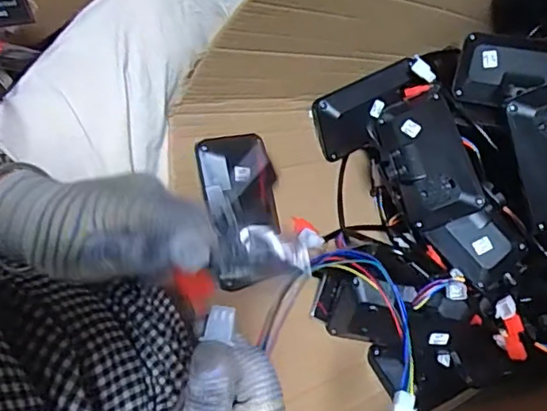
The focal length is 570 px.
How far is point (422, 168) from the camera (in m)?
0.672
